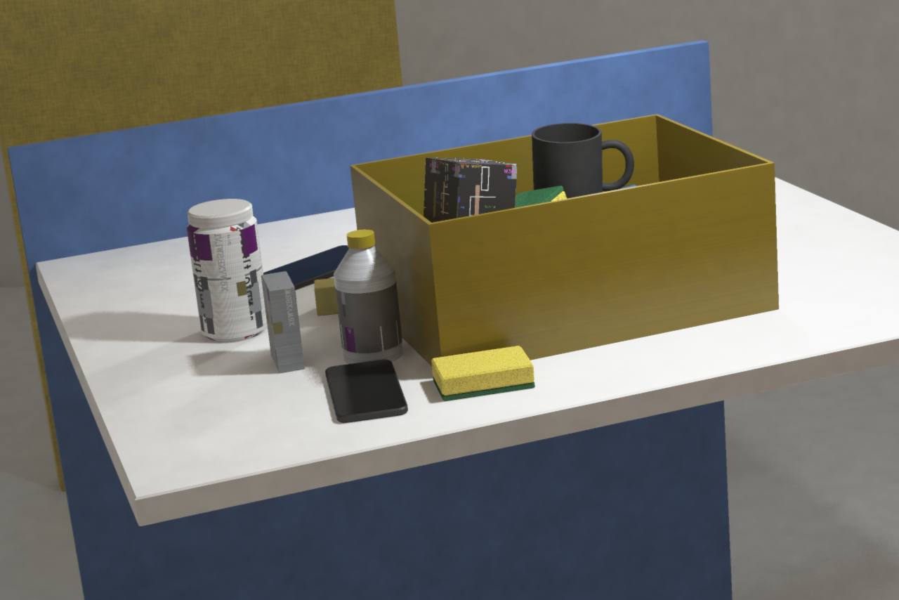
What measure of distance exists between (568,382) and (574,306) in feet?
0.35

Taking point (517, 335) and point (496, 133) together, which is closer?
point (517, 335)

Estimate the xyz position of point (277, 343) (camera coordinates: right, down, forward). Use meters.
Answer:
(-0.188, 0.047, 1.942)

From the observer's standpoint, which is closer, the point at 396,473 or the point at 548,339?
the point at 548,339

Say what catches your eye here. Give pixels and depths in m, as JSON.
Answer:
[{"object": "sponge", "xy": [482, 373], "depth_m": 1.830}, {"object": "jar", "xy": [227, 269], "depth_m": 2.035}]

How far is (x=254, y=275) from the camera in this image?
2.06m

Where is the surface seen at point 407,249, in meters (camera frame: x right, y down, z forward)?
(-0.045, -0.055, 1.938)

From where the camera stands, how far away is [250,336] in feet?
6.79

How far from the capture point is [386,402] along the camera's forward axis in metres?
1.82

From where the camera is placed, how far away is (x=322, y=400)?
1864mm

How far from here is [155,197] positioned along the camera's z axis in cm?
248.3

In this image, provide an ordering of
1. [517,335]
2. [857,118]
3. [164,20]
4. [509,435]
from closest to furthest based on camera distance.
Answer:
[509,435], [517,335], [164,20], [857,118]

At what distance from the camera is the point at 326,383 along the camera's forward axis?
1.91 meters

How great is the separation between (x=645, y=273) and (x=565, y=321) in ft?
0.34

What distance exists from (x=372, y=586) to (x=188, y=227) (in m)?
0.90

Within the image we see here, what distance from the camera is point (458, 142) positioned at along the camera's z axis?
260.4 centimetres

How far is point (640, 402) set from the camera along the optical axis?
181.5 centimetres

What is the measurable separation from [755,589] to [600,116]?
1038 mm
